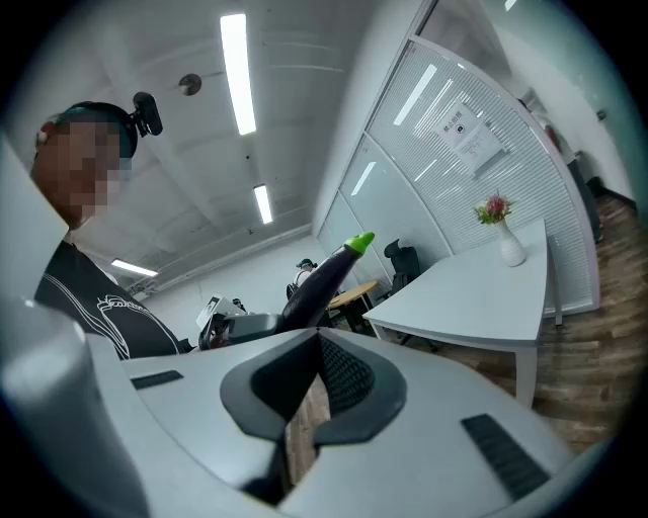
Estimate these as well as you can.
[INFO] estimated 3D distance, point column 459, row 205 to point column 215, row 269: 5.60 metres
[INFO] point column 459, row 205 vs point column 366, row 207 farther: point column 366, row 207
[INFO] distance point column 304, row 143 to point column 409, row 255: 2.98 metres
